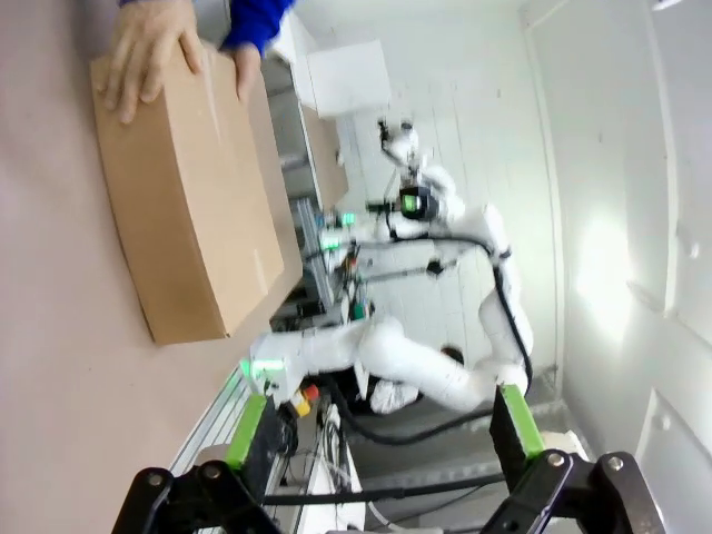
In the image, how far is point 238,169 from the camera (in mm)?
511

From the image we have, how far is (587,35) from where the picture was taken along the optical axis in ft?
6.311

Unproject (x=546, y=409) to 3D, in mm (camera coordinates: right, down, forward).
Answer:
(1887, 1270, 3736)

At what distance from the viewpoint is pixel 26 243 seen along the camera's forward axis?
0.855 feet

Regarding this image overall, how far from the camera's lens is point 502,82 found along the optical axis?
2.863m

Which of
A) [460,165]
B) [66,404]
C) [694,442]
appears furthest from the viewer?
[460,165]

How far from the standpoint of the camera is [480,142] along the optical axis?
3072mm

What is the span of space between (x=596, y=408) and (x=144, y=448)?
3.595m

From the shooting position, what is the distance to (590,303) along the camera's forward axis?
9.580 ft

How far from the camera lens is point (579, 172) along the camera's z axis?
2.638 metres

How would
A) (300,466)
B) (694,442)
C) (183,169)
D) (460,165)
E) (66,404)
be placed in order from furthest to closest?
(460,165) → (694,442) → (300,466) → (183,169) → (66,404)

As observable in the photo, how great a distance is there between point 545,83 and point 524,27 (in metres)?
0.530

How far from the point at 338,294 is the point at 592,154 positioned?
6.477 feet

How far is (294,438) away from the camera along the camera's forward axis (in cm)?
115.5

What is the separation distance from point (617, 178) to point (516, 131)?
3.595 ft

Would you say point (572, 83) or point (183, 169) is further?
point (572, 83)

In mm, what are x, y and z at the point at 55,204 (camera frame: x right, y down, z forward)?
(-295, -79, 299)

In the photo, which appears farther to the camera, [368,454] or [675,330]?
[368,454]

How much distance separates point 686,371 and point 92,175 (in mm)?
2607

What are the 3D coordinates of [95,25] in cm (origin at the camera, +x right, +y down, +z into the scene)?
(-33.2, -32.4, 34.0)

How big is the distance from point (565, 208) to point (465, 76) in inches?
53.73

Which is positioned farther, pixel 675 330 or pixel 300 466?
pixel 675 330

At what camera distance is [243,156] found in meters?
0.532
